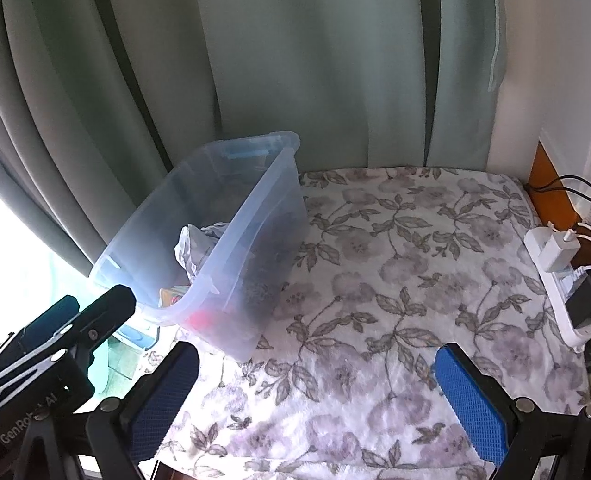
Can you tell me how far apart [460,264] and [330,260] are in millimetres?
189

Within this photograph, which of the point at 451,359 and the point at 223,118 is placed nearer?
the point at 451,359

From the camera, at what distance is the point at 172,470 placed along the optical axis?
0.253 metres

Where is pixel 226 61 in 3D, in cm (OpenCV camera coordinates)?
(-11.7, -29.2, 38.9)

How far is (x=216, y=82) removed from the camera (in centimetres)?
42.9

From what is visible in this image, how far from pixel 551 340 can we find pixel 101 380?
1.393 metres

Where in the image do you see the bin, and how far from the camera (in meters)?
(263, 193), 0.299 meters

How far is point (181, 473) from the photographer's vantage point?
0.815 feet

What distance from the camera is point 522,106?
1.078 feet

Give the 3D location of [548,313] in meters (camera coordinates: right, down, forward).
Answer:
(0.324, 0.088, 0.249)

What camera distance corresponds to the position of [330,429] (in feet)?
0.828

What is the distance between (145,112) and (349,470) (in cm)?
62.2

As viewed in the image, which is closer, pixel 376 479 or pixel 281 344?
pixel 376 479

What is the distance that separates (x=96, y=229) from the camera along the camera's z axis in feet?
1.128

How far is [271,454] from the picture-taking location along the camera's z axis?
248 mm

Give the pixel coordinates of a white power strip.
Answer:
[559, 286]

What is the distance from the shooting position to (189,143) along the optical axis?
1.663 ft

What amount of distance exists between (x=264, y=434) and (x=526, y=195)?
1.847 feet
